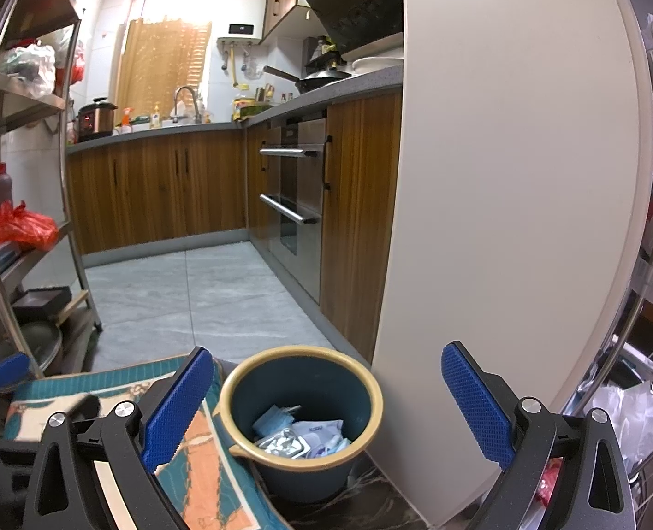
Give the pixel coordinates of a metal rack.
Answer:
(29, 259)

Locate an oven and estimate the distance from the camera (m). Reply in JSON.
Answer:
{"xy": [292, 204], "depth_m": 1.035}

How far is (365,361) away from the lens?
2.395ft

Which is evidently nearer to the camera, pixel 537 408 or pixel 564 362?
pixel 537 408

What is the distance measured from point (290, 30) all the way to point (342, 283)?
1.94 m

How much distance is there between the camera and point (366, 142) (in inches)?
22.84

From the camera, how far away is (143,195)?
1413mm

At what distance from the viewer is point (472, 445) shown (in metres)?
0.29

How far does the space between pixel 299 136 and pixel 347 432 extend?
872 mm

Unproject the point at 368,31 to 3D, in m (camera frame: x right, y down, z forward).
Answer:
(0.215, -1.228, 1.107)

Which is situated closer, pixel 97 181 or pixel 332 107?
pixel 332 107

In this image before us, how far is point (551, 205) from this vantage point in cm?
19.0

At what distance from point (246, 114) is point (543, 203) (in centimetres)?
172.0

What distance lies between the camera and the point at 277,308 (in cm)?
113.2

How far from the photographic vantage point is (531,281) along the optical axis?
0.723 feet

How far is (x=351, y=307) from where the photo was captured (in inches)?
29.79

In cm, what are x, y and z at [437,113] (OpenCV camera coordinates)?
(12.8, -17.7, 27.9)

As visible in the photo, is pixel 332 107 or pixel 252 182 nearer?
pixel 332 107

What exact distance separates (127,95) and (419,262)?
2.42 m
